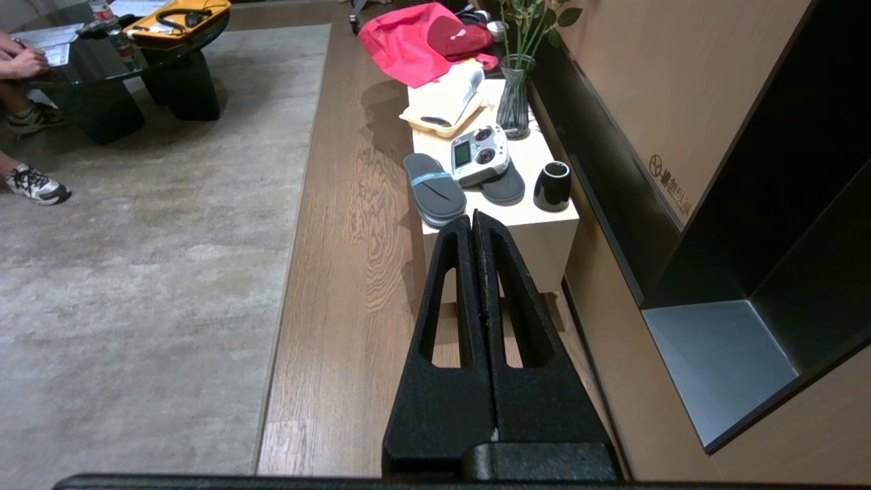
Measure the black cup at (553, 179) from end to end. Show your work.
Physical size ≈ 12.3 cm
Opposite edges: (548, 211), (556, 161)
Size in pixels = sqrt((556 - 548)^2 + (211 - 161)^2) = 51 px
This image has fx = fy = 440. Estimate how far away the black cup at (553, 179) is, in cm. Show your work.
Depth = focal length * physical size / size in pixels = 440 * 12.3 / 51 = 106.1 cm
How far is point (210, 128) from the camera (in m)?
2.13
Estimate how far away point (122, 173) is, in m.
1.91
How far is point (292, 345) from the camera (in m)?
1.30
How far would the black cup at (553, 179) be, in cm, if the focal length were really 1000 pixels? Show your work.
Depth = focal length * physical size / size in pixels = 1000 * 12.3 / 51 = 241.2 cm
